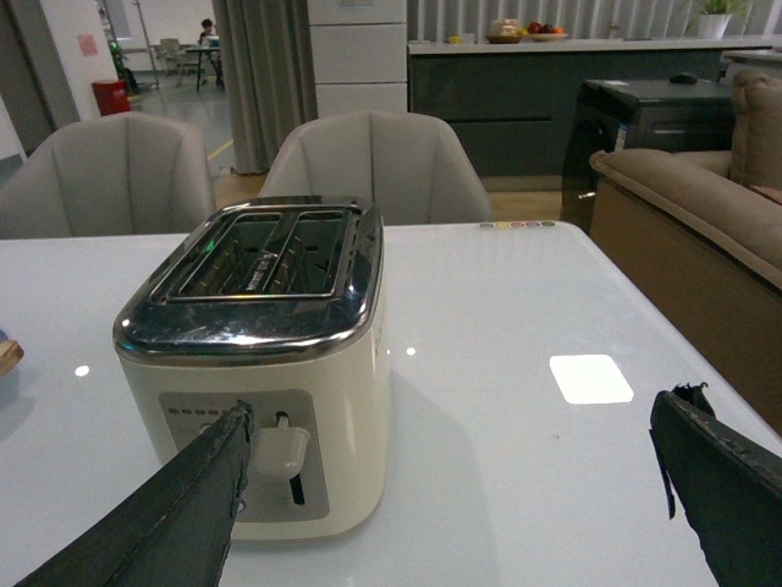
(1) Tell me the sideways distance I'd have to cover to line up with the toaster.
A: left: 7 cm
B: right: 7 cm
Solution: A: left: 7 cm
(2) How far must the end effector move forward until its tips are level with the toaster?
A: 21 cm
B: 12 cm
Solution: B: 12 cm
